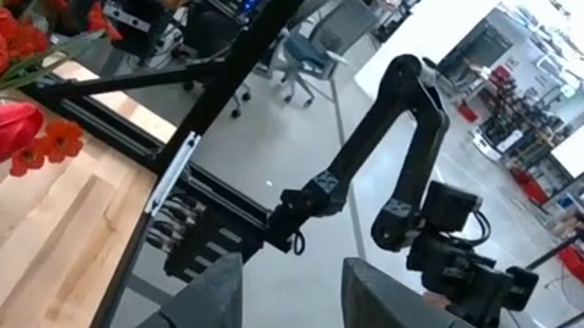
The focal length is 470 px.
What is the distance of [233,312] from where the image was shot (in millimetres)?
84

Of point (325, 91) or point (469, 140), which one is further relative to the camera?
point (469, 140)

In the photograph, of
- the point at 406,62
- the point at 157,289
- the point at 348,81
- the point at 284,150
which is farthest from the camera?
the point at 348,81

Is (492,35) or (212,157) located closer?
(212,157)

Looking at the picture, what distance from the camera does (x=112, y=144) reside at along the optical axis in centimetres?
78.7

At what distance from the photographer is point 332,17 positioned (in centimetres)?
421.1

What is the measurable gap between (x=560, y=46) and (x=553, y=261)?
2.33 metres

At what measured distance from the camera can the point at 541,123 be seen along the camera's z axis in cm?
518.8

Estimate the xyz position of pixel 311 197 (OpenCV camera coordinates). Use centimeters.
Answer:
(3.3, 6.2, 84.3)

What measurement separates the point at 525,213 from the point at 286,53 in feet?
10.45

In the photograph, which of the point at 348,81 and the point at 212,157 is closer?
the point at 212,157

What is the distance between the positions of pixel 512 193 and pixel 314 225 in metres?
3.38

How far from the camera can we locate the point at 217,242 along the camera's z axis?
866 mm

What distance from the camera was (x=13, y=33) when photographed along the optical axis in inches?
14.62

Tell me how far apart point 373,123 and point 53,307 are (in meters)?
0.54

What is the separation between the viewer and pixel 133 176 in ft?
2.52

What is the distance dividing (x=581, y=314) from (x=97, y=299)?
3952 mm

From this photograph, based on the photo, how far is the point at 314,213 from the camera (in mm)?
852

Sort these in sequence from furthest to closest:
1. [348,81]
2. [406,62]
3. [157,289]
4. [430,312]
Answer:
[348,81], [157,289], [406,62], [430,312]

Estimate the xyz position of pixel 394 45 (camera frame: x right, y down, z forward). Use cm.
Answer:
(105.2, -122.0, 502.4)

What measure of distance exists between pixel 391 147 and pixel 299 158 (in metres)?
1.90

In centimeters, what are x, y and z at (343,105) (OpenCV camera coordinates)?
(51.1, -58.9, 490.0)

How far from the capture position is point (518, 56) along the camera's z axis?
17.302 feet
